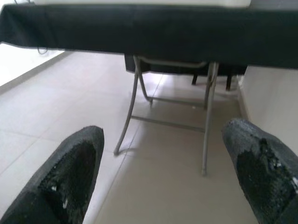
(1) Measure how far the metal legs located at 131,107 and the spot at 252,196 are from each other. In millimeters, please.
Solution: Straight line: 1030 mm.
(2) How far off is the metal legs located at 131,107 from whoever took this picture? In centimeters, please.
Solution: The depth is 109.4 cm.
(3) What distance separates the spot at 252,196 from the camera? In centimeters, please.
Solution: I'd estimate 7.5 cm.
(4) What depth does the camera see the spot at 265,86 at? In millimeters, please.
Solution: I'd estimate 908 mm.
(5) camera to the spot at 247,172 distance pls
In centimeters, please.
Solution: Depth: 7.8 cm.
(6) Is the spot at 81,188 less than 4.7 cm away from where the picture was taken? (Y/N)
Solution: N
